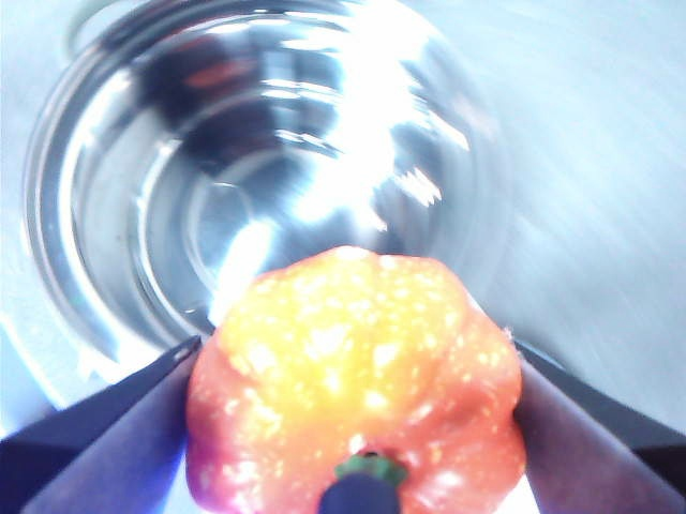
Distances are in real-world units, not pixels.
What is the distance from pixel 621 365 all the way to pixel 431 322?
331 millimetres

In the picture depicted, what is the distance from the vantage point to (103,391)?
3.77 inches

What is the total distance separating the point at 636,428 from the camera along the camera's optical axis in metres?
0.086

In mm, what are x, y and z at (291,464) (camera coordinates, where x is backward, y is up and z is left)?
(-96, -41, 12)

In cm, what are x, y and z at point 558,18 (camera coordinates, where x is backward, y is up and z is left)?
(-41.0, 20.1, -17.5)

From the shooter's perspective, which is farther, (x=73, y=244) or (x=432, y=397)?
(x=73, y=244)

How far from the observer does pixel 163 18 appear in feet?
0.844

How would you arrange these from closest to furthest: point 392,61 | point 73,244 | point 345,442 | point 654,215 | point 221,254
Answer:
point 345,442
point 73,244
point 392,61
point 221,254
point 654,215

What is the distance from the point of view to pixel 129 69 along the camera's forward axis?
0.263 metres

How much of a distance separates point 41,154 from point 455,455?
0.791ft

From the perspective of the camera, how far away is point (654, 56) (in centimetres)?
40.7

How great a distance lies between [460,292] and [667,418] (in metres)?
0.344

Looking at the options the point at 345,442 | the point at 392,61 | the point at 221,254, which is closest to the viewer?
the point at 345,442

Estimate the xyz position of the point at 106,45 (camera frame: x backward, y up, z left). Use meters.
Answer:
(-0.249, 0.108, 0.126)

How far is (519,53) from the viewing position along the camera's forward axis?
405 mm

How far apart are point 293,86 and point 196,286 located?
15.6cm

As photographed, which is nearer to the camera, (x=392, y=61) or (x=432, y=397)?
(x=432, y=397)

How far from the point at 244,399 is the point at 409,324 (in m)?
0.037

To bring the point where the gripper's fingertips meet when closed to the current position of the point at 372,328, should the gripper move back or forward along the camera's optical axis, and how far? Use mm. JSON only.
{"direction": "back", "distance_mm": 35}

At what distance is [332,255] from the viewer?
0.377 feet

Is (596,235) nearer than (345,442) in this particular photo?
No

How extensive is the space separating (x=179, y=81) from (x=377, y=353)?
25.5 centimetres

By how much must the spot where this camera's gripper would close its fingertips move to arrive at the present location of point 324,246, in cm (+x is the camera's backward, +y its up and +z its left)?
(-22.9, 3.2, 2.1)

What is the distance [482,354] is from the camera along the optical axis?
0.106 m

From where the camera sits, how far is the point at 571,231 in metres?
0.381

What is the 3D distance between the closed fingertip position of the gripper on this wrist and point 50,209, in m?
0.193

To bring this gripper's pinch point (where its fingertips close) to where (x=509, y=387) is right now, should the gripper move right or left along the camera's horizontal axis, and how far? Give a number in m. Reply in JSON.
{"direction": "right", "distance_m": 0.035}
